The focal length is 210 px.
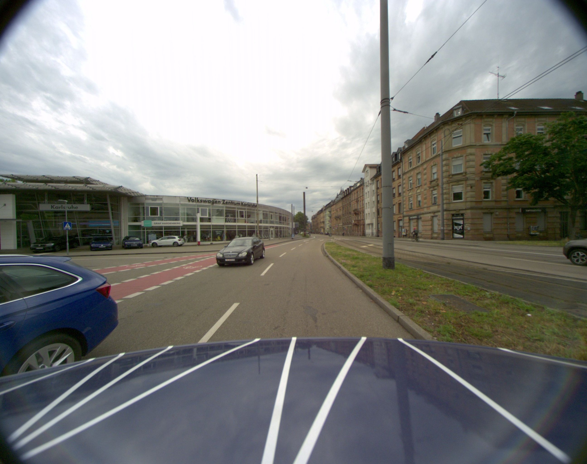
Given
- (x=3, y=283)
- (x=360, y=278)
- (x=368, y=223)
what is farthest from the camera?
(x=368, y=223)

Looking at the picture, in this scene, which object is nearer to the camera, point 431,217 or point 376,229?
point 431,217

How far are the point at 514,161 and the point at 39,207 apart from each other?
2093 inches

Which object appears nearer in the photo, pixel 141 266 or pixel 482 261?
pixel 482 261

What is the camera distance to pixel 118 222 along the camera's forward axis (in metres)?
28.2

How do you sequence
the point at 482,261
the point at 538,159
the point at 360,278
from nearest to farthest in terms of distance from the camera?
the point at 360,278, the point at 482,261, the point at 538,159

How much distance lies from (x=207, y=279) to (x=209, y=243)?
26552 millimetres

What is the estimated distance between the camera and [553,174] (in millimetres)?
16185

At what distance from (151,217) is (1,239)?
14458 millimetres

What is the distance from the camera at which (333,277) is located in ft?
24.4

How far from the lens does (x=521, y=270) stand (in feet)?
26.7

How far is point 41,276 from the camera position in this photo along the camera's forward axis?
7.21 feet

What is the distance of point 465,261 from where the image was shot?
10.6m

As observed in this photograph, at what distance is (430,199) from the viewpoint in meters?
29.9

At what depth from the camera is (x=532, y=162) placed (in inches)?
673

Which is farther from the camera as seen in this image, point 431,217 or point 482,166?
point 431,217

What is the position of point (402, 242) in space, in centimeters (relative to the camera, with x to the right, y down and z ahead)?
(1465, 108, 2795)

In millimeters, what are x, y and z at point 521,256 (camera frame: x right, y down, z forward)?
(13702, 1317, 12466)

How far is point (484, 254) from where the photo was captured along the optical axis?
528 inches

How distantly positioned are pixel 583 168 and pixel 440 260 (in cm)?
1883

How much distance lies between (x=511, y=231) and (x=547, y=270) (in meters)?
24.1

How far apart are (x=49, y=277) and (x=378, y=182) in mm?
52966

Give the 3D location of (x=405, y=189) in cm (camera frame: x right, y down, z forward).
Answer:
(1980, -796, 3697)
